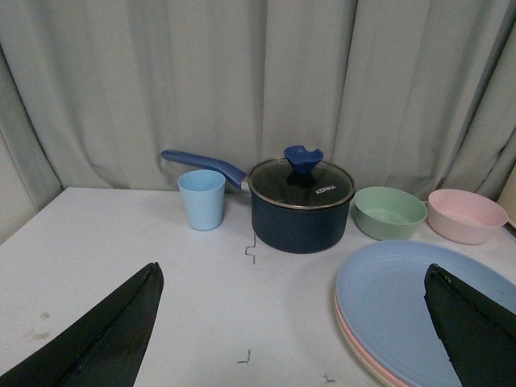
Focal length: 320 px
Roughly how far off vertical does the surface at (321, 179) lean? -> ~89 deg
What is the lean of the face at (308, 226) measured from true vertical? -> ~6 deg
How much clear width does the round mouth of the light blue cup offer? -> ~7 cm
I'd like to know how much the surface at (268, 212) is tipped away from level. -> ~81 deg
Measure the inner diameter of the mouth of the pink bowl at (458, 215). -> ~12 cm
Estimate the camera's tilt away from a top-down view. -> ~60 deg
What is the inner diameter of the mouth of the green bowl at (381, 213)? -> ~12 cm
